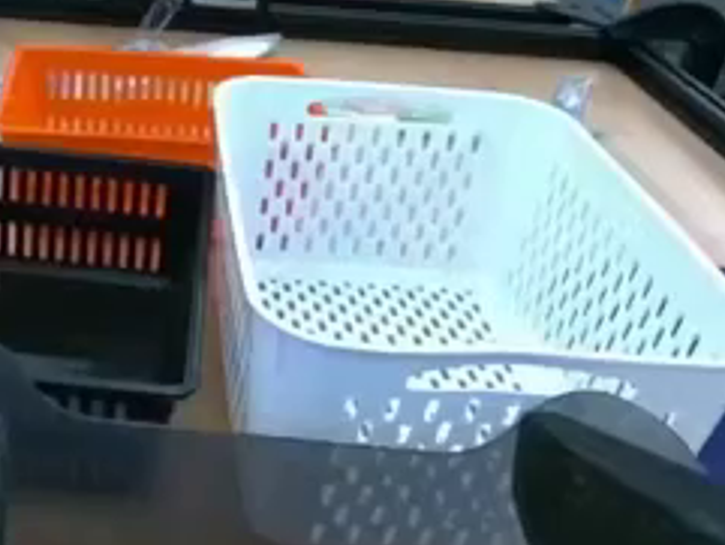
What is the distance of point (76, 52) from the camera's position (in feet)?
1.592

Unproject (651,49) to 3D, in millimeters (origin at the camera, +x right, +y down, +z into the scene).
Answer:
(210, -167, 785)

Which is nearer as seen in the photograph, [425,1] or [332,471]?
[332,471]

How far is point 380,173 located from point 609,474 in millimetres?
346

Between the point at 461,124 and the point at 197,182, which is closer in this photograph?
the point at 197,182

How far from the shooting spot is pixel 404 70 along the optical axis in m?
0.709

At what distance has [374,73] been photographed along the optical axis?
69.2 centimetres

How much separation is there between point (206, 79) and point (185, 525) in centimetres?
29.8

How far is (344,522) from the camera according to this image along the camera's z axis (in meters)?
0.269

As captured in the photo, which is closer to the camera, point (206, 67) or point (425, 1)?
point (206, 67)

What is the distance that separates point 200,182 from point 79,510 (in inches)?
6.63

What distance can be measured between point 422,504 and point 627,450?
177 millimetres

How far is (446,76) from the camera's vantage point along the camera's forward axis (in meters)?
0.710

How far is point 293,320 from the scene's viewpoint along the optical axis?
15.87 inches

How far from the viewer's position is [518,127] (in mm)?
432

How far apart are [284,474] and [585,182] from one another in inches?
7.63

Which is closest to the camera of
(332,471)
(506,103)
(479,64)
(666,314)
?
(332,471)

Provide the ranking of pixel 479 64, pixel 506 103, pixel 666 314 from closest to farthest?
pixel 666 314 < pixel 506 103 < pixel 479 64

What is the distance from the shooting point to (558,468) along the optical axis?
0.331ft

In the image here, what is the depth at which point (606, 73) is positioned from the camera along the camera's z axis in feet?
2.533

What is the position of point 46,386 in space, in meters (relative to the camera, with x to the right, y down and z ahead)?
(-0.088, 0.032, 0.259)

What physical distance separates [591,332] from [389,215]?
107 mm

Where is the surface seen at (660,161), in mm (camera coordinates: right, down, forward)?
(175, -67, 637)
